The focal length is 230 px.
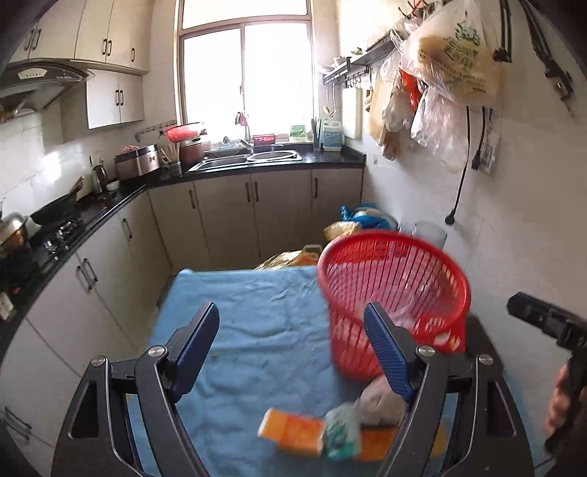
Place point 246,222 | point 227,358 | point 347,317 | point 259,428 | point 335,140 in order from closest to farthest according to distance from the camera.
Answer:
1. point 347,317
2. point 259,428
3. point 227,358
4. point 246,222
5. point 335,140

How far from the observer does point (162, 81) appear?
1263 millimetres

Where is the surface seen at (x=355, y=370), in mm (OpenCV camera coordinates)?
(91, 183, 282)

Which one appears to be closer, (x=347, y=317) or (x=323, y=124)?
(x=347, y=317)

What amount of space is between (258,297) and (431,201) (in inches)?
26.88

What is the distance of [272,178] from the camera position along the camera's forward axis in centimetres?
130.5

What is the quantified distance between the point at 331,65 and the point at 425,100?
1076 mm

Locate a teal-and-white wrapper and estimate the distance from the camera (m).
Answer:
(343, 435), 0.200 m

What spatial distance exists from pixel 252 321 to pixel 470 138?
73.6cm

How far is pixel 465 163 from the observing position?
0.472 m

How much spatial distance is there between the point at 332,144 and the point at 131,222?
58.79 inches

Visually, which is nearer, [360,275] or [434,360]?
[434,360]

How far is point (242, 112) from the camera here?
133.6 cm

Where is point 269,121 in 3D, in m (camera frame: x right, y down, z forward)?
(-0.187, -1.004, 1.642)

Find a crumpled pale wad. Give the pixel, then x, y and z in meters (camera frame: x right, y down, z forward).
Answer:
[380, 402], at (0.105, 0.188, 0.206)

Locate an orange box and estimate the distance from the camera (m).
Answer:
[294, 433], 0.217 m

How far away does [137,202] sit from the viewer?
1135 mm

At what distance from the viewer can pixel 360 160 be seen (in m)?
1.305

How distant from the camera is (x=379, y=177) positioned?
1.125m

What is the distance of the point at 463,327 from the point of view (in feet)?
1.060
